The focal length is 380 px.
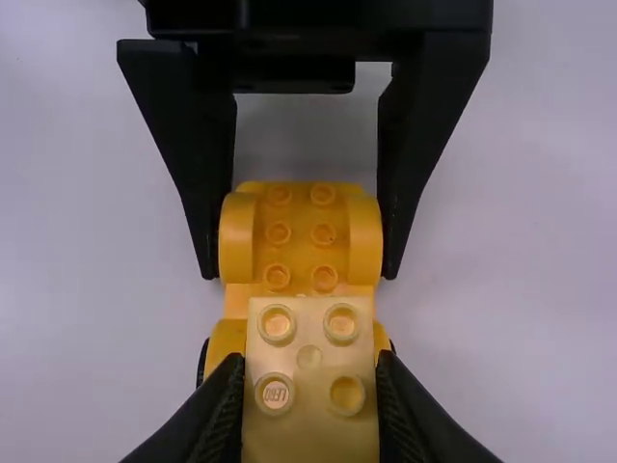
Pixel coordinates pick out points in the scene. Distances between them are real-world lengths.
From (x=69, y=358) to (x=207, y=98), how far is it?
0.343ft

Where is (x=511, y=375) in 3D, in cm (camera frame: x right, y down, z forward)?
(7.5, 5.2, 13.9)

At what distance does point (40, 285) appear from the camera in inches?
5.73

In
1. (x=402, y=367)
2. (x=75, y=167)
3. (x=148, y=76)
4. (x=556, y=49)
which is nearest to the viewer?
(x=402, y=367)

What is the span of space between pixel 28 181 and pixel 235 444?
0.498 feet

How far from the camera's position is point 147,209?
160mm

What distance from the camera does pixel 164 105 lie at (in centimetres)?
10.7

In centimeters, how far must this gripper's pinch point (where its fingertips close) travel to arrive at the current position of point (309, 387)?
0.4

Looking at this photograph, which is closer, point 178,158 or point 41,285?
point 178,158

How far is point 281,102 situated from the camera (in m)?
0.186

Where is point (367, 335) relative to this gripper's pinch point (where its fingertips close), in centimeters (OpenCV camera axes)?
(1.4, -1.0, 0.2)

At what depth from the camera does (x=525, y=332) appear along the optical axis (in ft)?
0.479

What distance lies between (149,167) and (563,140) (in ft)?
0.650

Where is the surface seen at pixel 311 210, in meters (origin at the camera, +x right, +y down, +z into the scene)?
(0.001, -0.009, 0.137)

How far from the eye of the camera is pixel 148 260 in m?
0.151

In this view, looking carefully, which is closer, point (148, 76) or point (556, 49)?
point (148, 76)

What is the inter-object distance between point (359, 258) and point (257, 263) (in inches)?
1.36

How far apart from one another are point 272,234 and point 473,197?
95mm

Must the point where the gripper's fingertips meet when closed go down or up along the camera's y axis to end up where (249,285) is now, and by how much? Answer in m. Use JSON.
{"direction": "up", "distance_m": 0.018}

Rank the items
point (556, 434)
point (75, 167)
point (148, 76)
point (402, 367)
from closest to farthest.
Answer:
point (402, 367) → point (148, 76) → point (556, 434) → point (75, 167)

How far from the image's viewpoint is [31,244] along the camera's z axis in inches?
6.00

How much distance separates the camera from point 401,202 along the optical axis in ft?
0.401

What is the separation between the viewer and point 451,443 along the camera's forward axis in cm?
5.5

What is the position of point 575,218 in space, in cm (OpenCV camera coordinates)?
(11.8, -0.8, 16.7)

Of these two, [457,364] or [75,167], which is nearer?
[457,364]

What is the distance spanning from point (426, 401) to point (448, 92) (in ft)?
0.265

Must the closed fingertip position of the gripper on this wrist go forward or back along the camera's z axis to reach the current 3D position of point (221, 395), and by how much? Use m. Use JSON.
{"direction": "back", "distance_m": 0.024}
